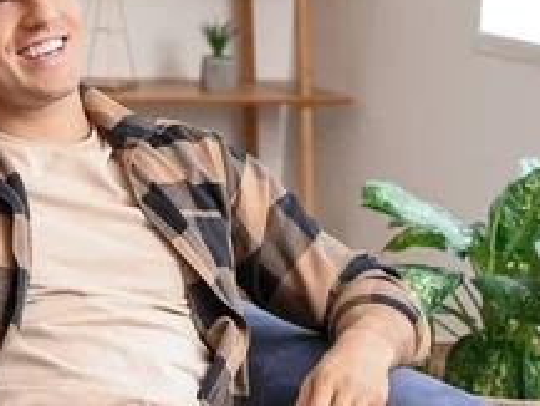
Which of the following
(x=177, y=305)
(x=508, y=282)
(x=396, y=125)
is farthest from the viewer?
(x=396, y=125)

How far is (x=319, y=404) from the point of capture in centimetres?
358

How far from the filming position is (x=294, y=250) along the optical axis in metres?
3.96

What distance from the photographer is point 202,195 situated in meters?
3.88

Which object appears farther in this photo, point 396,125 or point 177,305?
point 396,125

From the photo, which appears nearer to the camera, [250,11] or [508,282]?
[508,282]

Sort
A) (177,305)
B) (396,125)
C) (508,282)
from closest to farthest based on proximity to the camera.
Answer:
(177,305) → (508,282) → (396,125)

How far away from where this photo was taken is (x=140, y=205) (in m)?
3.82

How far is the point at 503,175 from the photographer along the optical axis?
6222mm

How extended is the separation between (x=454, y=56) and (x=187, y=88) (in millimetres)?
770

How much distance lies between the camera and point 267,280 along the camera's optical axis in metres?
3.98

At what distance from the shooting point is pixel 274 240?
3.96 meters

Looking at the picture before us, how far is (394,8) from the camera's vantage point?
22.4ft

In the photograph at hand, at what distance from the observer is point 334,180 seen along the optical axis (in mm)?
7207

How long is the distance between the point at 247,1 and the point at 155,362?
369cm

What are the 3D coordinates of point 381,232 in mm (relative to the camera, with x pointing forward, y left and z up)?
(6898, -240, -64)

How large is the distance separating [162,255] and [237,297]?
0.12m

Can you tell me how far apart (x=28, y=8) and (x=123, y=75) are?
3362mm

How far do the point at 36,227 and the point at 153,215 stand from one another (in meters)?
0.17

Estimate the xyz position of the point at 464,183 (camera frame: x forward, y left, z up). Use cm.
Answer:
(641, -39, 4)

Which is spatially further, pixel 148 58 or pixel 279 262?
pixel 148 58

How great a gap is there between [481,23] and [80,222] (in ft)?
8.65

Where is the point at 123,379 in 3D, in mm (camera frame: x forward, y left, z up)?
(3594, 164, -198)
